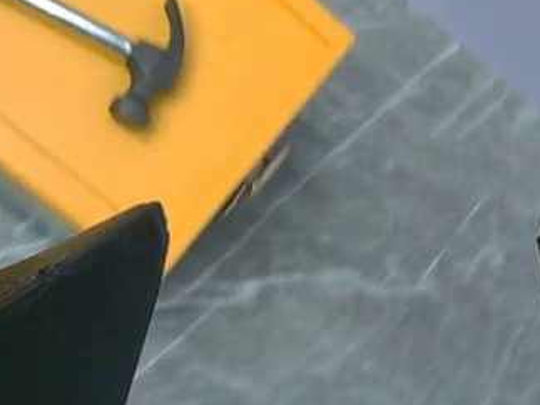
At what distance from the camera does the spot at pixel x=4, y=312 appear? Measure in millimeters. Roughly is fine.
95 mm.
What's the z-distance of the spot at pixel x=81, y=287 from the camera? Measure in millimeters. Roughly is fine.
116 mm.
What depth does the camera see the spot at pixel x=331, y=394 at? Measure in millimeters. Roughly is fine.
468 mm.
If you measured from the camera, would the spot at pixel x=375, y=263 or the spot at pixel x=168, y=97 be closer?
The spot at pixel x=168, y=97.
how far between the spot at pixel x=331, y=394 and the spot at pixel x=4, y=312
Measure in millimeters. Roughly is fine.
399 mm.
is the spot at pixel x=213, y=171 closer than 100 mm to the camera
No.
